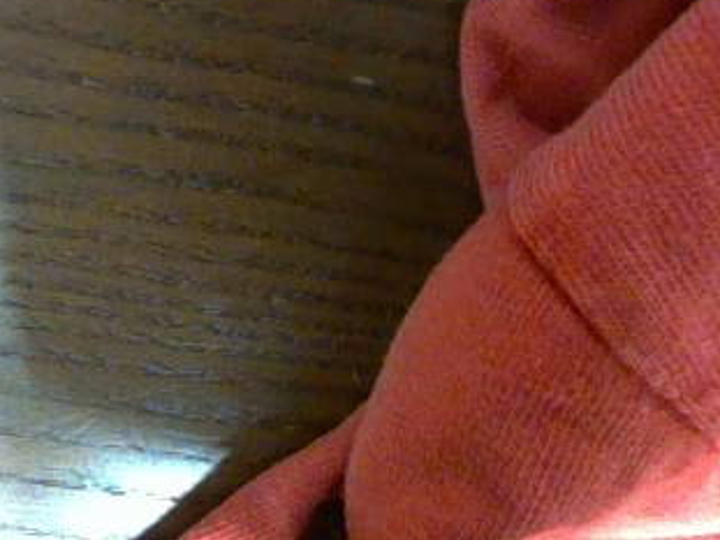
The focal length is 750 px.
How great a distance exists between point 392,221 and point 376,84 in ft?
0.053

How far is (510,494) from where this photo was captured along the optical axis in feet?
0.267

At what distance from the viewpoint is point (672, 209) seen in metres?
0.076

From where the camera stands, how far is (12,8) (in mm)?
78

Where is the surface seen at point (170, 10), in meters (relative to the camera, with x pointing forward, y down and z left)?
(0.080, -0.027, 0.020)

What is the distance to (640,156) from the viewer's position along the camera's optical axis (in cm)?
7.5

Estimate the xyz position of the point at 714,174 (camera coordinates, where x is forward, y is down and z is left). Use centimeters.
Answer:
(7.5, -1.0, -3.6)

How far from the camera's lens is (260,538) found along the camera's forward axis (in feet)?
0.317

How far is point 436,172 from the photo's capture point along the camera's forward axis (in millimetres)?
90

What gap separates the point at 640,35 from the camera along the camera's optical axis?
0.084 meters

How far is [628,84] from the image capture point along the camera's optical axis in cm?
7.7

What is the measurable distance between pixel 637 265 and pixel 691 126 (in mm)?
15

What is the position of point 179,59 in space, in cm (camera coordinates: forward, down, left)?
(8.2, -2.3, 1.9)

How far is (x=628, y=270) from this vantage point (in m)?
0.077

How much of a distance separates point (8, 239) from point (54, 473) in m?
0.031

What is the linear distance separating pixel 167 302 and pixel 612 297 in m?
0.051

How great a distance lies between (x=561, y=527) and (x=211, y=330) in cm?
4.7
